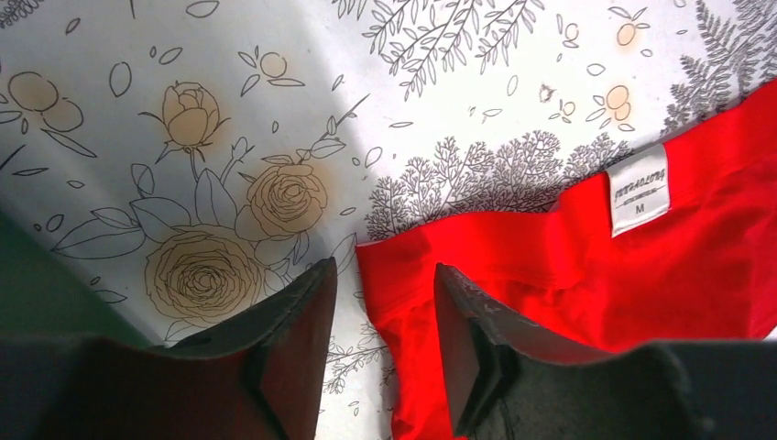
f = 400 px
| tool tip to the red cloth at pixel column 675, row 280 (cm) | 16.2 |
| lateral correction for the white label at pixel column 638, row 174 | right |
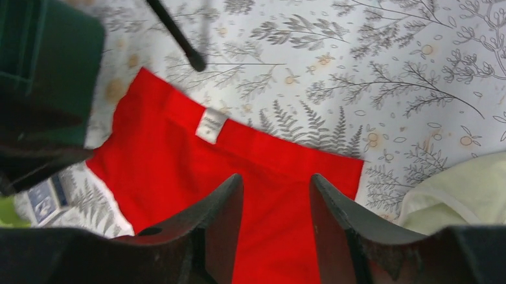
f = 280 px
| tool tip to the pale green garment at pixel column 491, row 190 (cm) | 18.9 |
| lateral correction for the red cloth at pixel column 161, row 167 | left |
